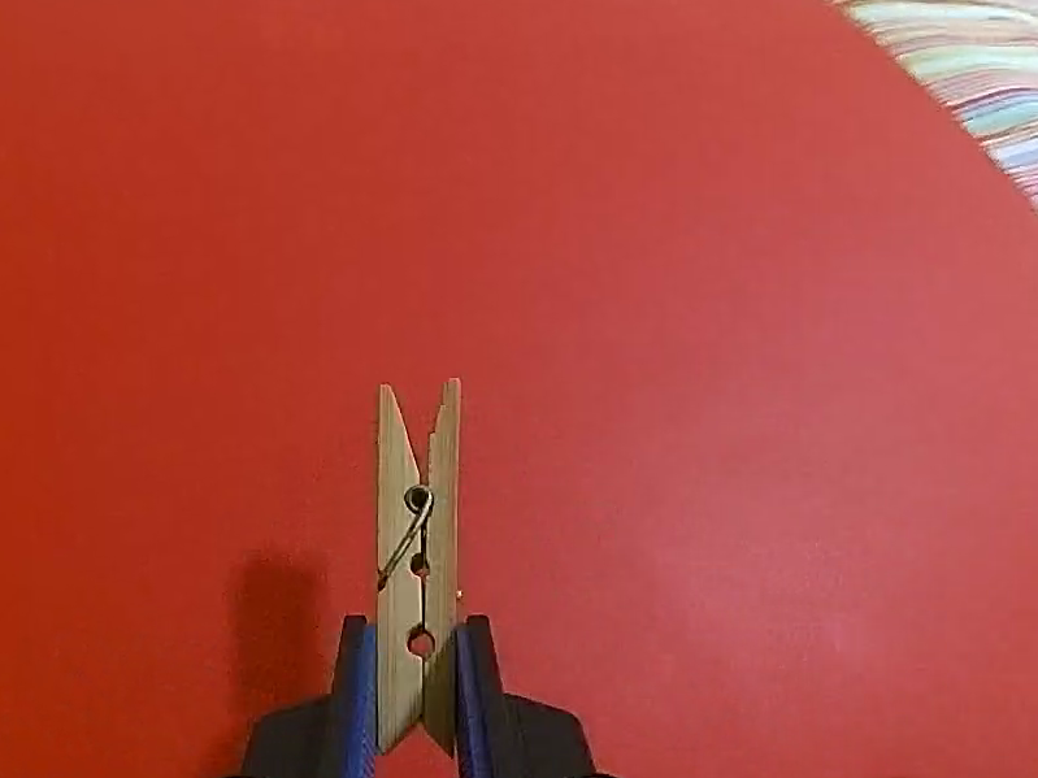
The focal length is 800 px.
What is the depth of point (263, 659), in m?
0.16
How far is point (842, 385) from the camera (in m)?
0.20
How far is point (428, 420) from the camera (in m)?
0.19
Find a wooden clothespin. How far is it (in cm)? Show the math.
Pixel: (417, 512)
Edge pixels: (379, 564), (456, 564)
Size in pixels = 456 - 379 = 77 px
Physical size ≈ 1.2 cm
Distance = focal length × physical size / size in pixels = 800 × 1.2 / 77 = 12.5 cm
